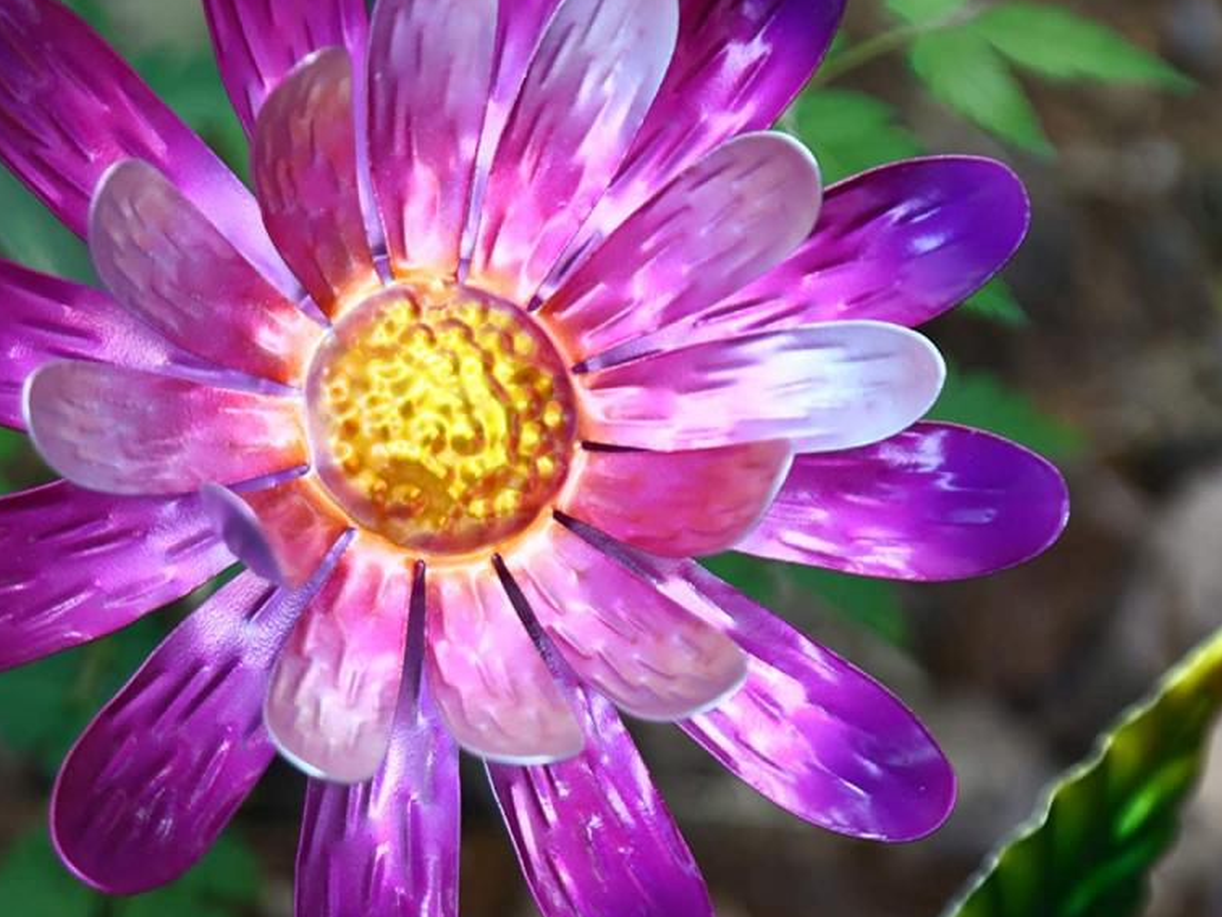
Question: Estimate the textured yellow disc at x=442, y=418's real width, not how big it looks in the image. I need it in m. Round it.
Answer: About 0.03 metres

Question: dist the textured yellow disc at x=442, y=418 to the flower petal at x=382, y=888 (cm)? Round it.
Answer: About 6 centimetres

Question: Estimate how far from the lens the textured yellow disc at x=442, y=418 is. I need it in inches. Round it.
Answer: About 14 inches

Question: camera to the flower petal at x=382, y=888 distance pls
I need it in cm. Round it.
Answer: About 34 centimetres

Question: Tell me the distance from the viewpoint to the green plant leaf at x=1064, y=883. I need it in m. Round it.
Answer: About 0.38 metres

